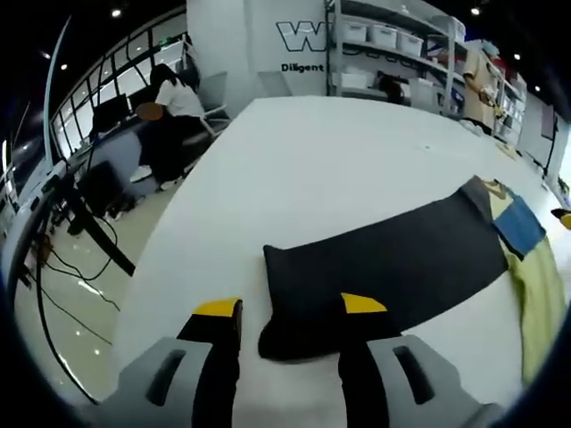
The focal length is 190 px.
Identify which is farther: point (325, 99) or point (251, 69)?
point (251, 69)

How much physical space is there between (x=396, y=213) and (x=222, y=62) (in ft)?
7.533

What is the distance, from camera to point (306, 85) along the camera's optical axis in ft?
6.589

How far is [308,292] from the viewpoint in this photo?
0.436 ft

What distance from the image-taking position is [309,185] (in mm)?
235

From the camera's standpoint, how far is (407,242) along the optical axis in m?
0.157

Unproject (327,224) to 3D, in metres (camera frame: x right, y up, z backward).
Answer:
(0.038, -0.010, -0.185)

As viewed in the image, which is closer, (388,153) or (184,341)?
(184,341)

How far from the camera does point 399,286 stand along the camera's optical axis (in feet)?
0.414

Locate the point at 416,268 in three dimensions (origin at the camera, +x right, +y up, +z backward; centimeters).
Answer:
(11.1, -4.9, -13.5)

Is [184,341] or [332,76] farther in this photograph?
[332,76]

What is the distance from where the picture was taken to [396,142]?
34.5cm

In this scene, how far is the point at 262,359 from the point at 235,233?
12.1 cm

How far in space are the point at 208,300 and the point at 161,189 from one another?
75.40 inches

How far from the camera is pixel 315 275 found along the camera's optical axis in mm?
143

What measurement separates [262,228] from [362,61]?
8.910ft

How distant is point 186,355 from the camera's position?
0.156ft

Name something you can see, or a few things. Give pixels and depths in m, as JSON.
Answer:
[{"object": "white worktop", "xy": [339, 160], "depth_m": 0.278}]
